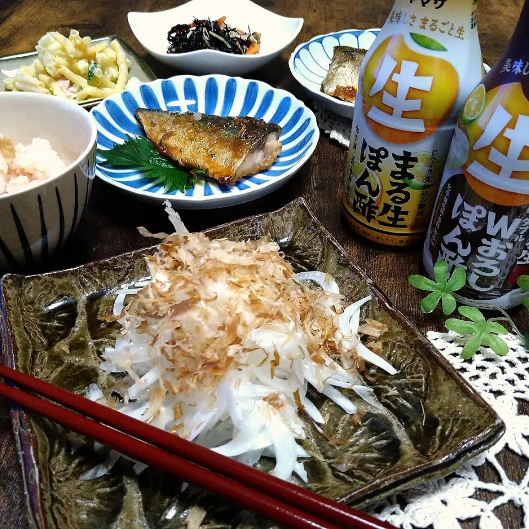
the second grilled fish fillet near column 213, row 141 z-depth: 19.9 inches
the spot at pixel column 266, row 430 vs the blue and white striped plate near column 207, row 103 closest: the spot at pixel column 266, row 430
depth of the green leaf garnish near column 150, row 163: 19.7 inches
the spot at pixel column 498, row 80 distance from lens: 14.8 inches
